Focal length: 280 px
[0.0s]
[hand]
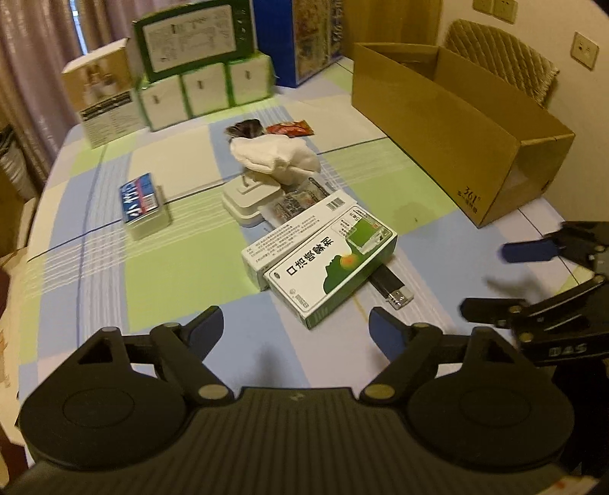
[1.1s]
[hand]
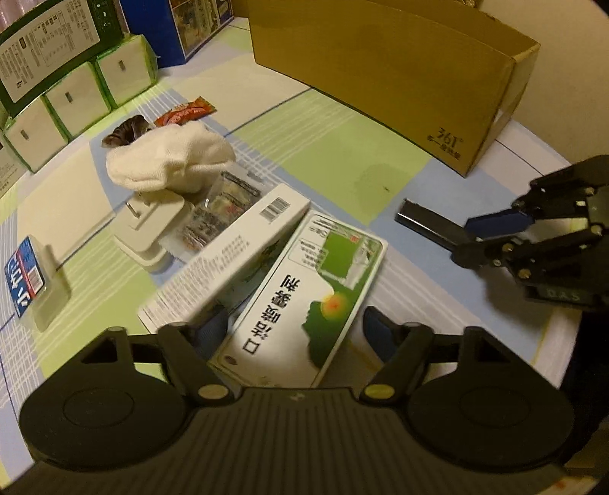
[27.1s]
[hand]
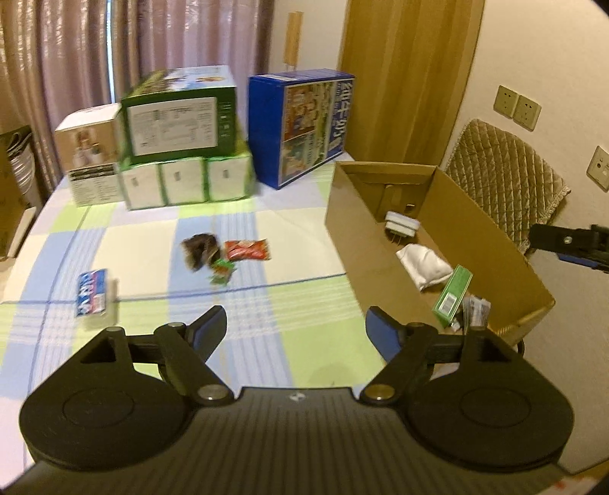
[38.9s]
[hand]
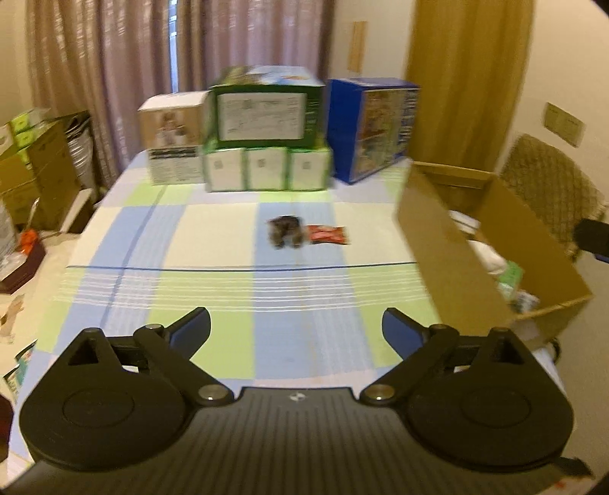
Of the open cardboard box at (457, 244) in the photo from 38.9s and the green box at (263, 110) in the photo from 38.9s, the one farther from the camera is the green box.
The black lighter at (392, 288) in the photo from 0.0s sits 25.5 cm from the camera.
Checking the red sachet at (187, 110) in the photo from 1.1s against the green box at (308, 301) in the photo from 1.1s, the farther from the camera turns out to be the red sachet.
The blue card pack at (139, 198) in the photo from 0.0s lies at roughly 31.3 cm from the camera.
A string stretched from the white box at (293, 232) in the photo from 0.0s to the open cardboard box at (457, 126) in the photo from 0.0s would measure 23.1 cm.
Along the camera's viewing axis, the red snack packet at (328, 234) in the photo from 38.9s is 48.0 cm out.
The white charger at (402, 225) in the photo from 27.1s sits 46.9 cm from the camera.
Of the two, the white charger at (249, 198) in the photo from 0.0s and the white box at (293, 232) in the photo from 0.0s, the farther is the white charger.
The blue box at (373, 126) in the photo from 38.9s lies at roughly 56.9 cm from the camera.
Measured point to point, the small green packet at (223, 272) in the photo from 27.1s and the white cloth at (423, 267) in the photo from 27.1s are 29.8 cm apart.
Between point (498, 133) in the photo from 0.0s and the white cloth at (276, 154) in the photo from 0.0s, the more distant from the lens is the white cloth at (276, 154) in the photo from 0.0s.
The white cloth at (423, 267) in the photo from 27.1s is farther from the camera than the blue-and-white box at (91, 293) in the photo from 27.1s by 8.5 cm.
